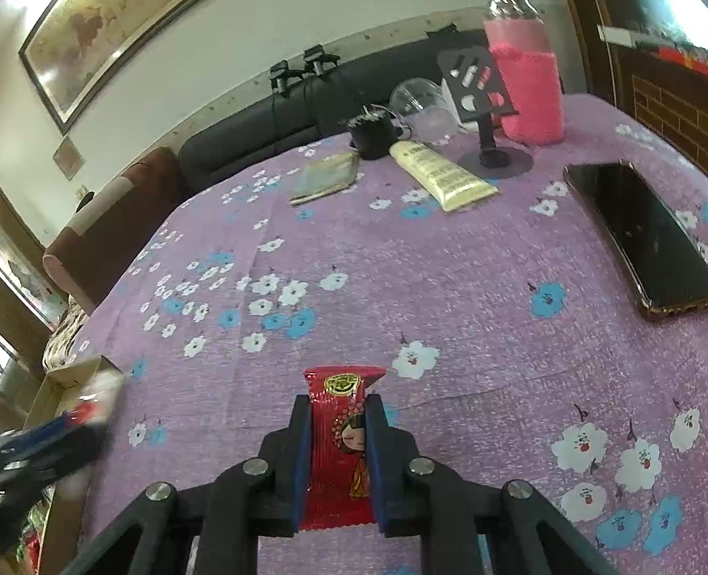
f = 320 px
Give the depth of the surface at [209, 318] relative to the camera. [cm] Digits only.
27.3
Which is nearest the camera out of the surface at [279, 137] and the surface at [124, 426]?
surface at [124, 426]
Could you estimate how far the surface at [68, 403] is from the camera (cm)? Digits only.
27.4
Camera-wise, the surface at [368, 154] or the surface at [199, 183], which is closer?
surface at [368, 154]
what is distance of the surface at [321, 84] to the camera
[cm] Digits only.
116.0
